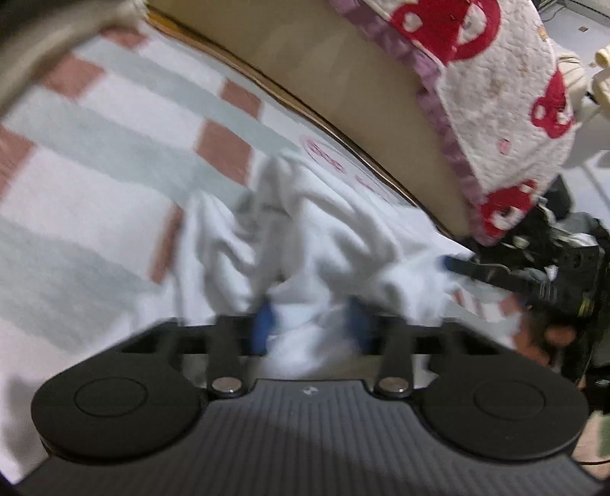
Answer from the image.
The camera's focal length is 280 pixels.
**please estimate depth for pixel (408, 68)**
0.448 m.

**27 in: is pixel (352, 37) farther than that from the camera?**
No.

